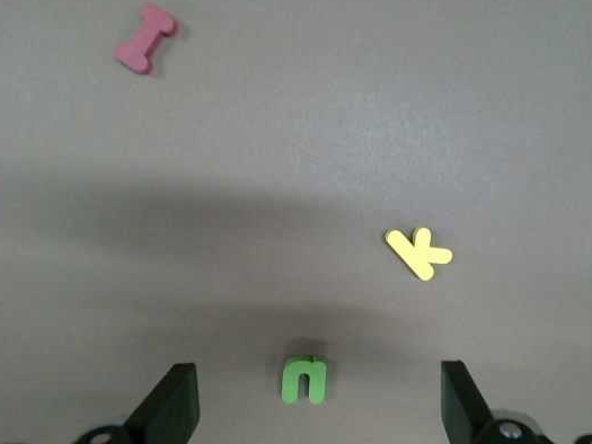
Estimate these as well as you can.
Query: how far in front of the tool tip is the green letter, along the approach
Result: approximately 6.5 centimeters
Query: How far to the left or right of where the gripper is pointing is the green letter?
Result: 0.7 centimeters to the left
